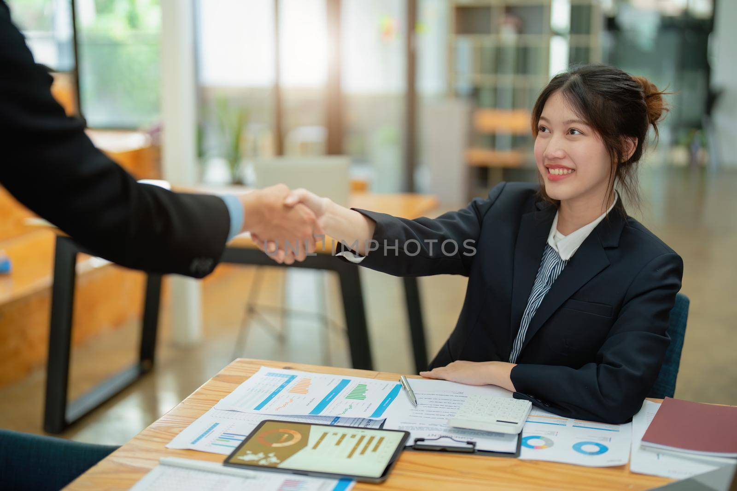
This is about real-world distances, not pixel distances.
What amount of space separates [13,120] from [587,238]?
1180 mm

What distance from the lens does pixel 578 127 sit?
1580 mm

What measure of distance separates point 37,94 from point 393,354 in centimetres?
279

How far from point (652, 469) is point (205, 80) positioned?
609 cm

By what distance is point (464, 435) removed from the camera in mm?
1248

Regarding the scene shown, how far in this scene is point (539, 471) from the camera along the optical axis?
1137 mm

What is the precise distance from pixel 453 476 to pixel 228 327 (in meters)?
3.19

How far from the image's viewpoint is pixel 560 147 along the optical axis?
5.23 feet

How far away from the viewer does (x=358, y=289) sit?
2746 mm

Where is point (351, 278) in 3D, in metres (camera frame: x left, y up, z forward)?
(0.07, -0.13, 2.75)

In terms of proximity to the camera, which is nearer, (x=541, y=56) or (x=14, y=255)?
(x=14, y=255)

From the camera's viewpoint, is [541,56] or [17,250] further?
[541,56]

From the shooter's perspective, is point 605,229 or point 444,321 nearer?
point 605,229

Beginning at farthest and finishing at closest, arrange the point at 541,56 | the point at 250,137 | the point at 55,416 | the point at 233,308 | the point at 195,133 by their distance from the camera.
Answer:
the point at 541,56, the point at 250,137, the point at 233,308, the point at 195,133, the point at 55,416

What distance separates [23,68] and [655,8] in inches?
481

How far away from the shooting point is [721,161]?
36.8ft

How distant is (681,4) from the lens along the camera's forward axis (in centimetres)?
1145

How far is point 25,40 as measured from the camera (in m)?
1.18

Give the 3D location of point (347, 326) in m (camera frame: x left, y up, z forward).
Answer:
(0.09, -0.32, 2.81)

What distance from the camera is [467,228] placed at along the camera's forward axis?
1768 mm

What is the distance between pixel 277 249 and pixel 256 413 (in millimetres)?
569

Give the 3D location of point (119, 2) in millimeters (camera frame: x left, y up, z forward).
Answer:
(1918, 1870, 5414)

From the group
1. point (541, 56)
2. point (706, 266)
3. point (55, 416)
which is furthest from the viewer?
point (541, 56)
